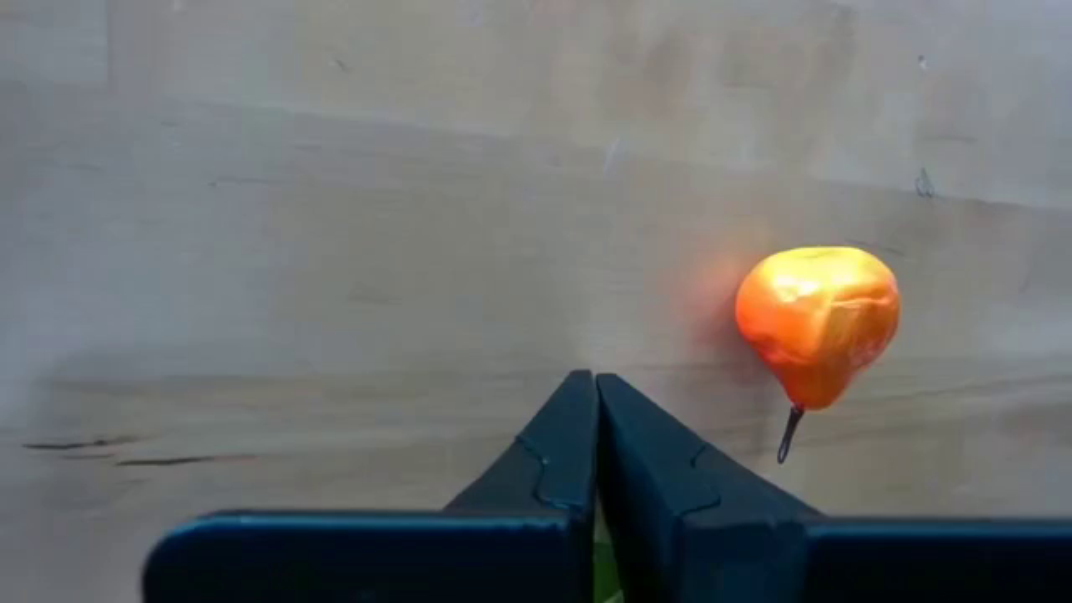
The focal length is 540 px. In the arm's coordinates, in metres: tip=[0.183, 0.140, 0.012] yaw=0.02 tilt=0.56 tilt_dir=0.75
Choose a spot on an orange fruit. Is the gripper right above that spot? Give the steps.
Orange fruit: pixel (816, 322)
Spot straight below the gripper: (569, 394)
Gap right in the image ≈ 0.039 m
Gap up in the image ≈ 0.016 m
Image right, in the arm's axes = (cos(yaw), sin(yaw)) = (cos(0.02), sin(0.02)) = (1.000, 0.020)
Image up, in the arm's axes = (-sin(yaw), cos(yaw)) = (-0.020, 1.000)
Move = gap right · image right + gap up · image up = 0.039 · (1.000, 0.020) + 0.016 · (-0.020, 1.000) = (0.039, 0.017) m
Target = tip + move = (0.183, 0.140) + (0.039, 0.017) = (0.222, 0.157) m
Distance to move = √(0.039² + 0.017²) = 0.043 m
Lined up (within 0.02 m)? 0.043 ≥ 0.02, so no
